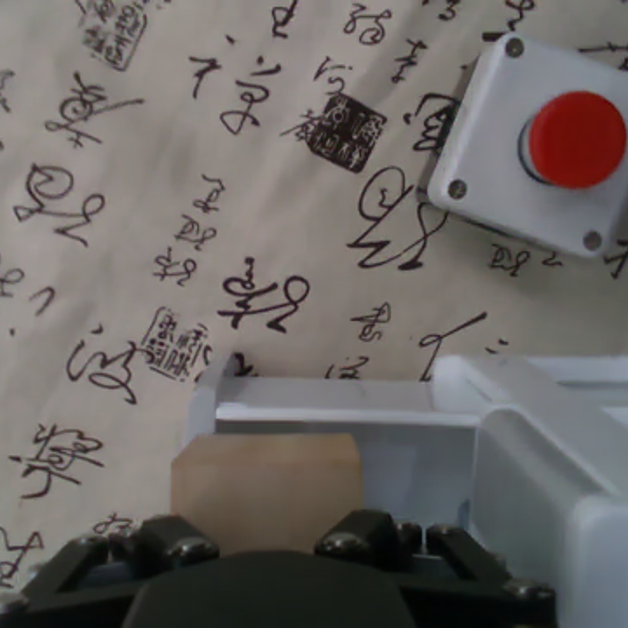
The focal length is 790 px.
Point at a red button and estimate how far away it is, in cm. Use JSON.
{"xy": [578, 133], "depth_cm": 26.8}
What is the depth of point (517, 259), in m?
0.362
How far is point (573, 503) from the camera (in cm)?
19.7
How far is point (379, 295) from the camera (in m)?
0.364
